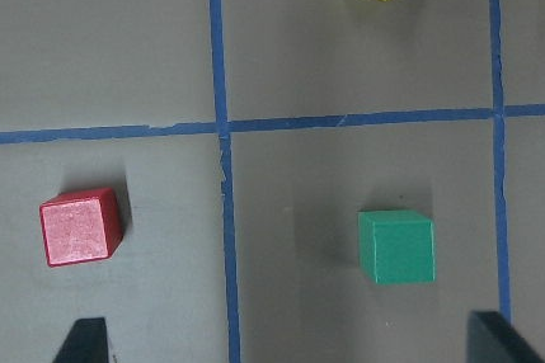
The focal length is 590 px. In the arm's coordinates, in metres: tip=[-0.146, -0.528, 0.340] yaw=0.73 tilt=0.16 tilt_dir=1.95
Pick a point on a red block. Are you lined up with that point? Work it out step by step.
Red block: at (83, 231)
Where the gripper would land: (233, 198)
Gap right in the image ≈ -0.117 m
Gap up in the image ≈ -0.016 m
Image right, in the arm's axes = (cos(yaw), sin(yaw)) = (cos(0.73), sin(0.73)) = (0.745, 0.667)
Image up, in the arm's axes = (-sin(yaw), cos(yaw)) = (-0.667, 0.745)
Move = gap right × image right + gap up × image up = -0.117 × (0.745, 0.667) + (-0.016) × (-0.667, 0.745) = (-0.076, -0.090) m
Target = tip + move = (-0.146, -0.528) + (-0.076, -0.090) = (-0.222, -0.618) m
Length of the move = √((-0.076)² + (-0.090)²) = 0.118 m
Lined up (within 0.02 m)? 0.118 ≥ 0.02, so no
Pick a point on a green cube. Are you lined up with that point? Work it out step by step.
Green cube: at (395, 237)
Where the gripper would land: (233, 198)
Gap right in the image ≈ 0.126 m
Gap up in the image ≈ -0.029 m
Image right, in the arm's axes = (cos(yaw), sin(yaw)) = (cos(0.73), sin(0.73)) = (0.745, 0.667)
Image up, in the arm's axes = (-sin(yaw), cos(yaw)) = (-0.667, 0.745)
Move = gap right × image right + gap up × image up = 0.126 × (0.745, 0.667) + (-0.029) × (-0.667, 0.745) = (0.113, 0.062) m
Target = tip + move = (-0.146, -0.528) + (0.113, 0.062) = (-0.033, -0.466) m
Length of the move = √(0.113² + 0.062²) = 0.129 m
Lined up (within 0.02 m)? 0.129 ≥ 0.02, so no
